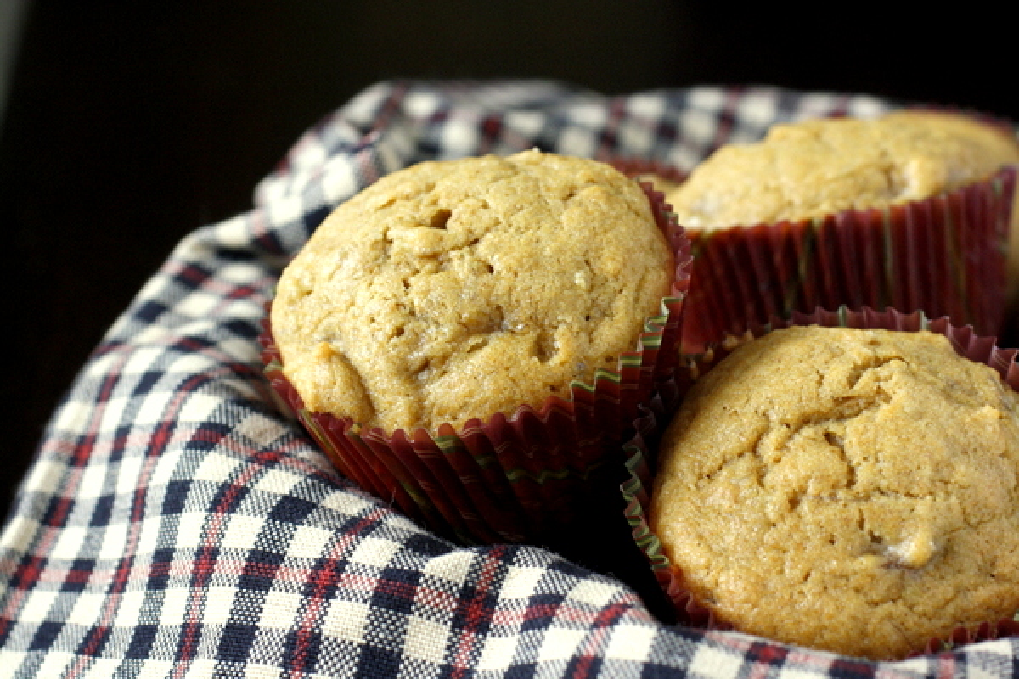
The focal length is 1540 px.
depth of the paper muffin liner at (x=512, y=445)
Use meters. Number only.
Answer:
0.252
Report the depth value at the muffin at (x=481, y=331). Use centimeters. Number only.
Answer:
25.4
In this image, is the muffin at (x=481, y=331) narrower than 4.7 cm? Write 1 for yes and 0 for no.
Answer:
0
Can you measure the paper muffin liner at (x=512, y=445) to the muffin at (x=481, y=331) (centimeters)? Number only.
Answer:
1.9
